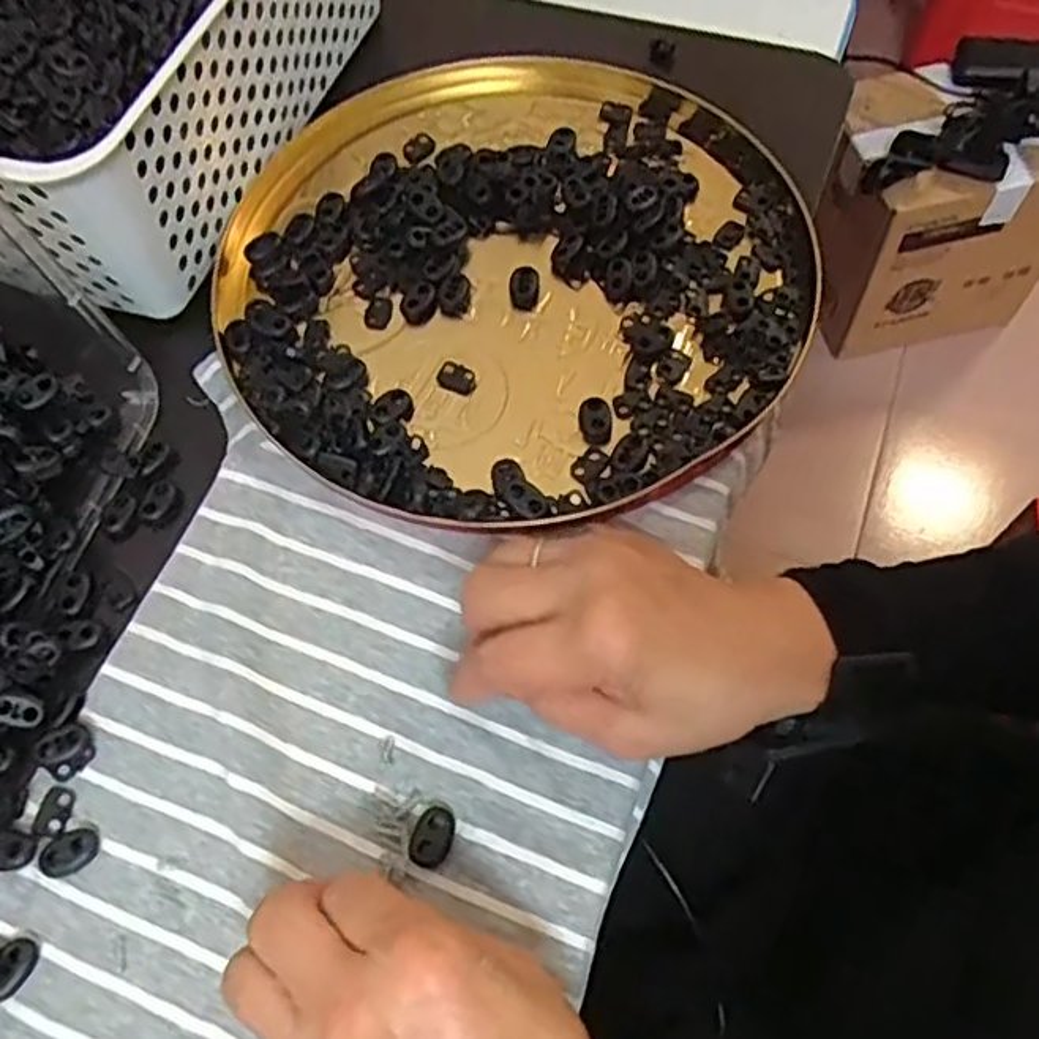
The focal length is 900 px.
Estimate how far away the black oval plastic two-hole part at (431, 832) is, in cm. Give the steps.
Edges: (443, 804), (421, 868)
Real span ≈ 2.5 cm
Span in pixels = √((443 − 421)² + (868 − 804)²) = 68 px
Depth = focal length × real span / span in pixels = 900 × 2.5 / 68 = 33.1 cm
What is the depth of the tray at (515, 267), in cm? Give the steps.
Edges: (213, 294), (821, 294)
Real span ≈ 30.6 cm
Span in pixels = 821 − 213 = 608 px
Depth = focal length × real span / span in pixels = 900 × 30.6 / 608 = 45.3 cm
